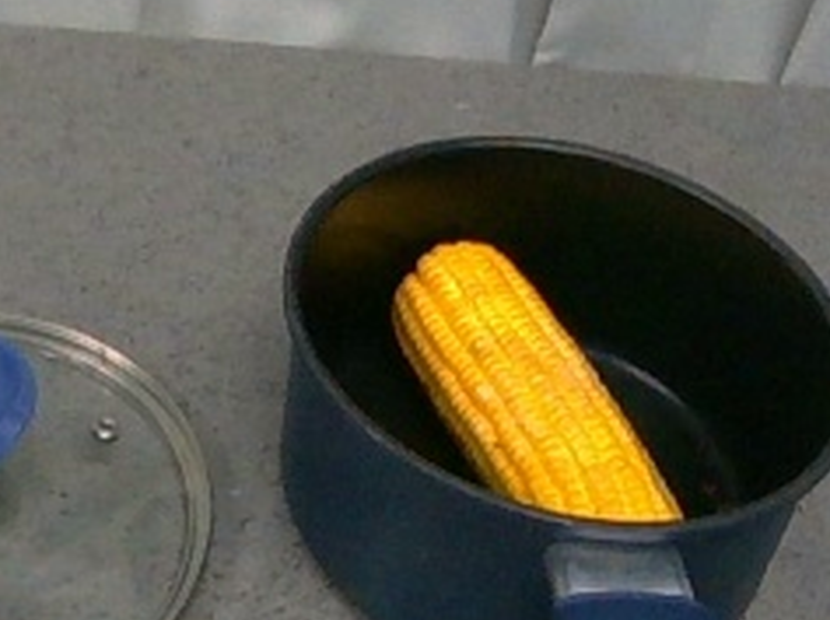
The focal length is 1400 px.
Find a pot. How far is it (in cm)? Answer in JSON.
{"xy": [712, 327], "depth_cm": 47.0}
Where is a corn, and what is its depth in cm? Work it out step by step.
Position in the image: (516, 387)
Endpoints: (460, 447), (589, 361)
Size in the image = √((589 − 460)² + (447 − 361)²) = 155 px
True size ≈ 4.8 cm
Depth = focal length × true size ÷ size in the image = 1400 × 4.8 ÷ 155 = 43.4 cm
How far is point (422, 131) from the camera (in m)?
0.651
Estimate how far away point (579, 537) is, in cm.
35.0
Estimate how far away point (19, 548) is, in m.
0.436
